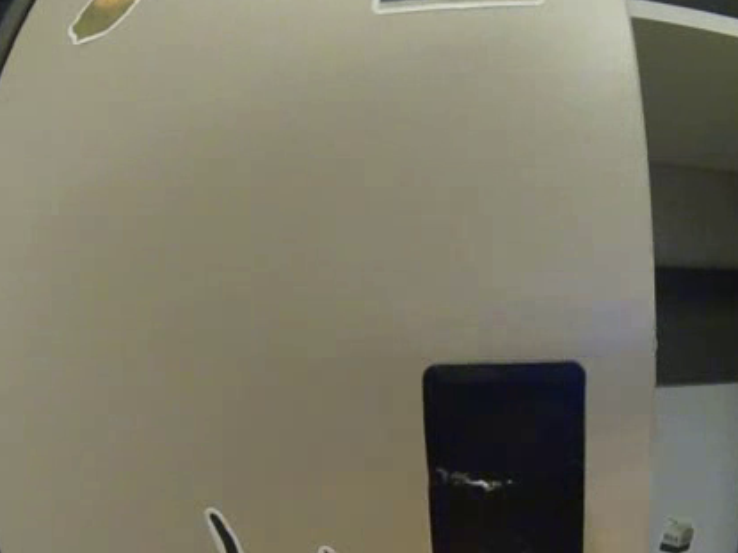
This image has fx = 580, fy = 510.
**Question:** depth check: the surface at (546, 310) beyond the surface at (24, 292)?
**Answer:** No.

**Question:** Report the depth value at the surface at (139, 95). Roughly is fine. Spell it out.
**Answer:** One hundred eighty millimetres.

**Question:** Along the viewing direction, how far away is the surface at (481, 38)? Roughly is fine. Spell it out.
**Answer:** One hundred fifty-nine millimetres.

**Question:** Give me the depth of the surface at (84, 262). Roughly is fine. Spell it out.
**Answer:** One hundred seventy-five millimetres.

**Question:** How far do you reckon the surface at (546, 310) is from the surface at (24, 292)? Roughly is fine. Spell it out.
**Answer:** One hundred seventy-four millimetres.

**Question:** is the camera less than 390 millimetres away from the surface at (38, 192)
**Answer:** Yes.

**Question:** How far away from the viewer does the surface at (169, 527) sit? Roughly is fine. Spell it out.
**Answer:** One hundred sixty-one millimetres.

